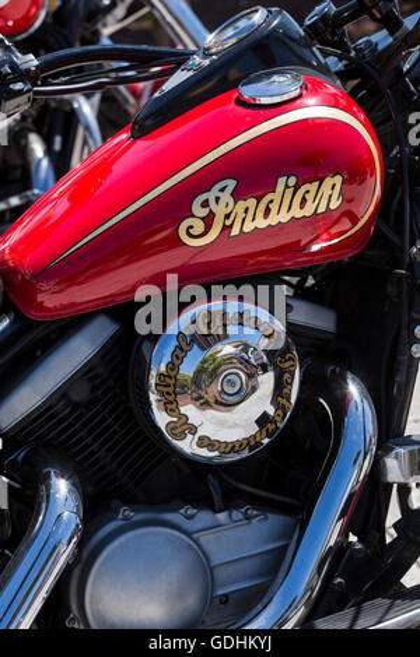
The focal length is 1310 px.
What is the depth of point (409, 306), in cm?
166.5
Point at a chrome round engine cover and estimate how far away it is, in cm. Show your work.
Position in the image: (223, 380)
Endpoints: (196, 459), (248, 304)
Apparent size = √((248 - 196)² + (459 - 304)²) = 163 px
Real size ≈ 19.3 cm
Distance = focal length × real size / apparent size = 1310 × 19.3 / 163 = 155.1 cm
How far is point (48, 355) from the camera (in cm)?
153.0
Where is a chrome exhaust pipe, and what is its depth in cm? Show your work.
Position in the image: (326, 502)
Endpoints: (284, 628), (357, 379)
Apparent size = √((357 - 284)² + (628 - 379)²) = 259 px
Real size ≈ 31.5 cm
Distance = focal length × real size / apparent size = 1310 × 31.5 / 259 = 159.3 cm
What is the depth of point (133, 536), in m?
1.586
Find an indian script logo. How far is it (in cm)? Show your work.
Position in the image: (256, 208)
Endpoints: (178, 227), (342, 188)
Apparent size = √((342 - 178)² + (227 - 188)²) = 169 px
Real size ≈ 19.6 cm
Distance = focal length × real size / apparent size = 1310 × 19.6 / 169 = 151.9 cm
